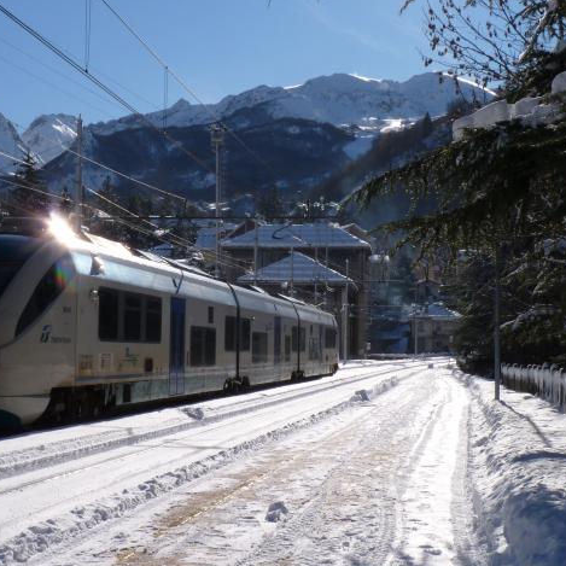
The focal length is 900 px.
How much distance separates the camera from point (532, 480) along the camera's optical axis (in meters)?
8.98

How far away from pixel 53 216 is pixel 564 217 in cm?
1251

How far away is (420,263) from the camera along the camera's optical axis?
9237 millimetres

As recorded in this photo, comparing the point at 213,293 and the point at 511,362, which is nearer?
the point at 213,293

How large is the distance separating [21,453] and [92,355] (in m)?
4.68

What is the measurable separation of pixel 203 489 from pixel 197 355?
13.6 metres

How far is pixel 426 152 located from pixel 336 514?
3485 mm

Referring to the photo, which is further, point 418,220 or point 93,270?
point 93,270

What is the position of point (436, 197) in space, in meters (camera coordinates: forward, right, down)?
(8.66, 1.46, -0.82)

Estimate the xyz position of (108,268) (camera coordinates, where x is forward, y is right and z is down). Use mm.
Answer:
(17357, -3376, -279)

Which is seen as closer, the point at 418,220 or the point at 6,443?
the point at 418,220

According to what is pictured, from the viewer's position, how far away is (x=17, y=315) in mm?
14178

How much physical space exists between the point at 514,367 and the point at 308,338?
1011cm

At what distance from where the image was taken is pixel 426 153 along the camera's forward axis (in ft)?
27.6

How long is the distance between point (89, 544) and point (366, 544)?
7.20ft

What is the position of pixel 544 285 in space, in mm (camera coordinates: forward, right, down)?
(12975, 3717, 35)

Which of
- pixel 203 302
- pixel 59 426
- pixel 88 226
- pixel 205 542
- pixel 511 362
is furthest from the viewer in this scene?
pixel 88 226

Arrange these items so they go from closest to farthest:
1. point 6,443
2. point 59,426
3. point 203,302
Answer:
1. point 6,443
2. point 59,426
3. point 203,302

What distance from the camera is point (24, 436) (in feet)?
45.9

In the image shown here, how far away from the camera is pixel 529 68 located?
9.18 metres

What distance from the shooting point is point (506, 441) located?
13485mm

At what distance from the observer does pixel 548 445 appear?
41.2 feet

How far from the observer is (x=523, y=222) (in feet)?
26.6
